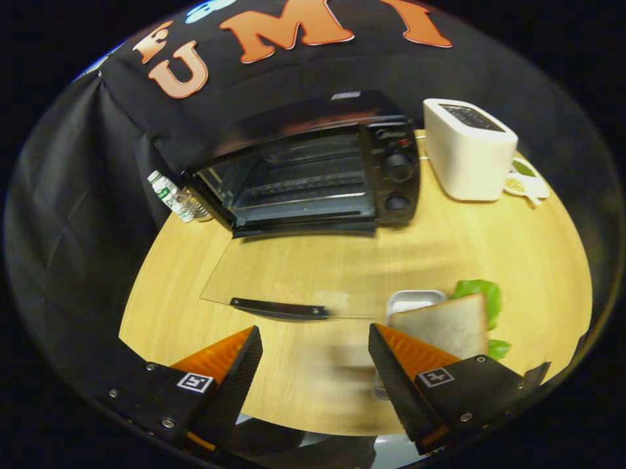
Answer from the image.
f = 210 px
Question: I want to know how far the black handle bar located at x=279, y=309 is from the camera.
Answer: 246 mm or so.

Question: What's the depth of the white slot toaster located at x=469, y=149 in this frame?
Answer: About 210 mm.

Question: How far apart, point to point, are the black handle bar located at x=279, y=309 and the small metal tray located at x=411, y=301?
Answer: Best guess: 158 mm.

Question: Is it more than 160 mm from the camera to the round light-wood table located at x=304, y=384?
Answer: yes

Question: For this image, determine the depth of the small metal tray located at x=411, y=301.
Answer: Estimated at 210 mm.

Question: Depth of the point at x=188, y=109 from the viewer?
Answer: About 549 mm.

